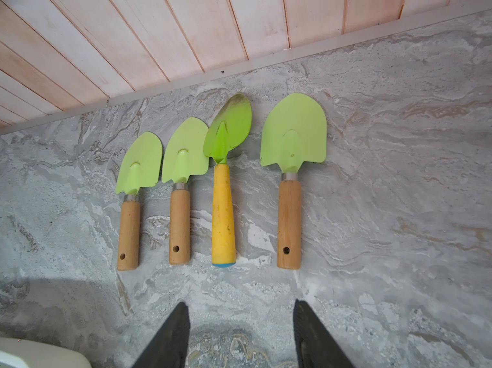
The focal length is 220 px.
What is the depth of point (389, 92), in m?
0.231
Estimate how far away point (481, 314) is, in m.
0.164
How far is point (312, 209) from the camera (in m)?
0.225
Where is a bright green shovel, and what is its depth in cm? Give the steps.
Pixel: (293, 143)
Edges: (285, 268), (297, 93)
Span in the image = sqrt((297 - 285)**2 + (268 - 93)**2) = 175 px
Actual span ~ 18.9 cm
Distance from the camera = focal length * actual span / span in the image = 220 * 18.9 / 175 = 23.8 cm
